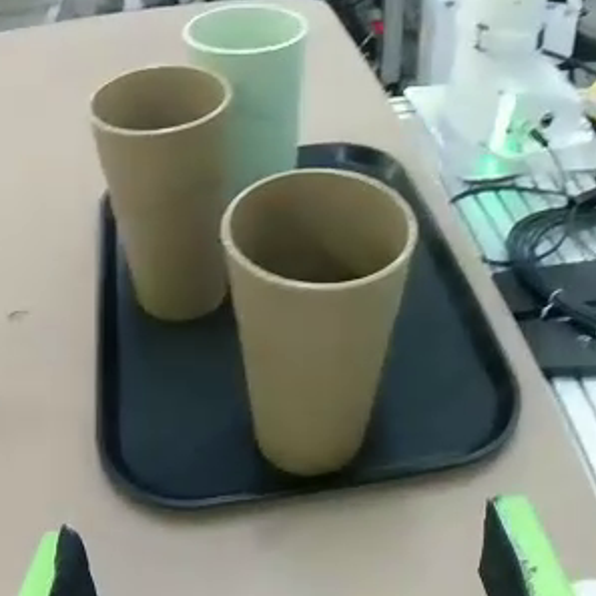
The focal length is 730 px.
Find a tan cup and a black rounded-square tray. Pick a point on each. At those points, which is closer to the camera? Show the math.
Tan cup: at (316, 241), depth ≈ 37.3 cm
Black rounded-square tray: at (173, 422), depth ≈ 44.8 cm
Depths: 37.3 < 44.8
Closer to the camera: tan cup
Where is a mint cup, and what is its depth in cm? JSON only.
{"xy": [259, 69], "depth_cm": 46.1}
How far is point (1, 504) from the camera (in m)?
0.411
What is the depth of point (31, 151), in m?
0.683
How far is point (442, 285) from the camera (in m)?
0.519
